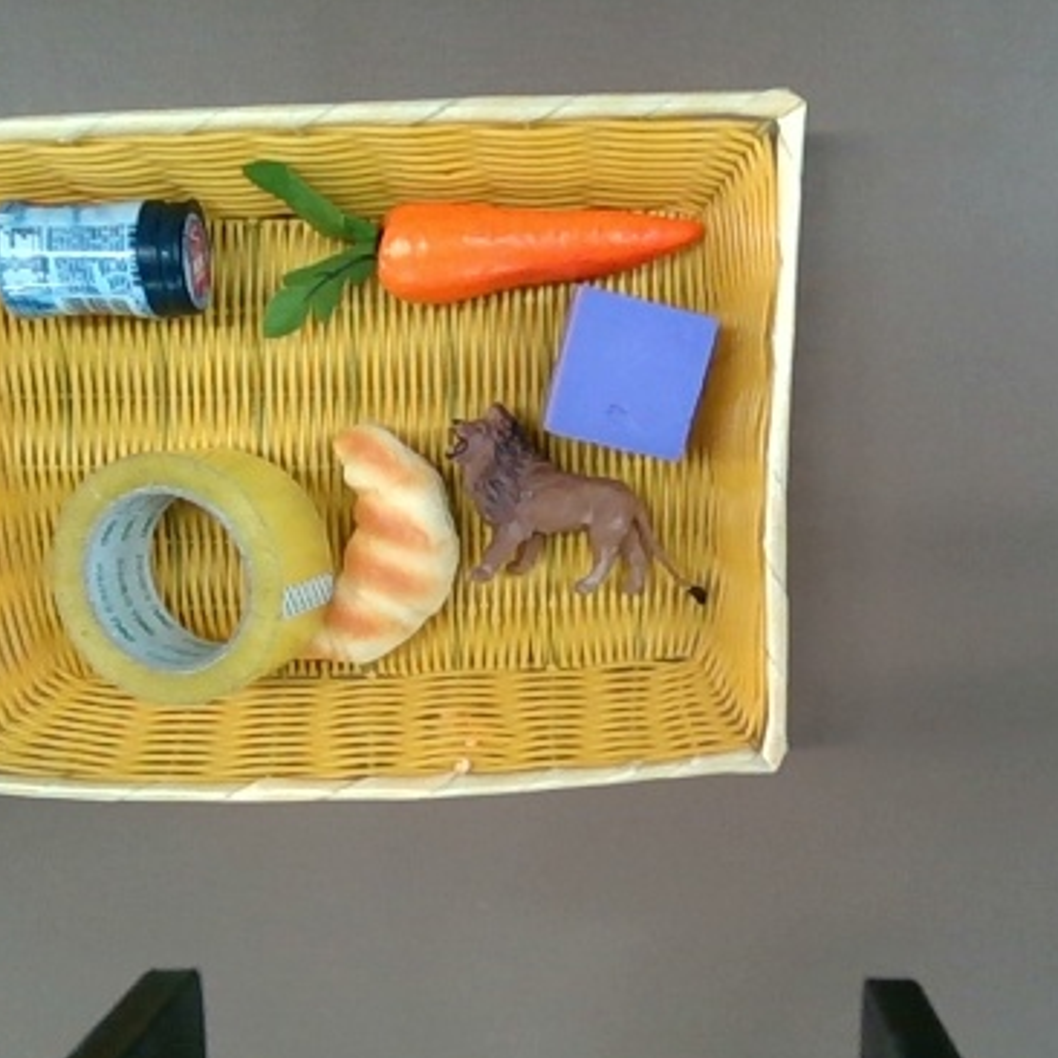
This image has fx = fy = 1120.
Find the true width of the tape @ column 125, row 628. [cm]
12.0 cm
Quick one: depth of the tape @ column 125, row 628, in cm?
49.9 cm
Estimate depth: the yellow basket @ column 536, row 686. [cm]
55.1 cm
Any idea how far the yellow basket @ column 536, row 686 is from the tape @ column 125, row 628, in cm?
19.0 cm
